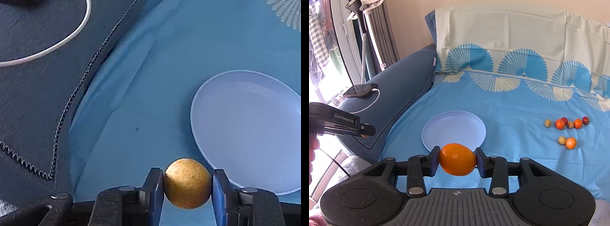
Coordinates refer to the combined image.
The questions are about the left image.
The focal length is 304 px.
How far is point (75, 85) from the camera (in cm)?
35.0
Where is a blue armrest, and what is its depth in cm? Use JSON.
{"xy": [14, 82], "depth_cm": 23.0}
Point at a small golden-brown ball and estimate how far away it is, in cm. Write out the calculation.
Position in the image: (187, 184)
Endpoints: (187, 158), (187, 209)
Span in the image = 209 - 158 = 51 px
Real span ≈ 2.3 cm
Depth = focal length × real span / span in the image = 304 × 2.3 / 51 = 13.7 cm
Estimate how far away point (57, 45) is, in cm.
24.3
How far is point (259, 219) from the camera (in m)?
0.08
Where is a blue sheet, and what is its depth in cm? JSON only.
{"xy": [156, 74], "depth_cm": 44.3}
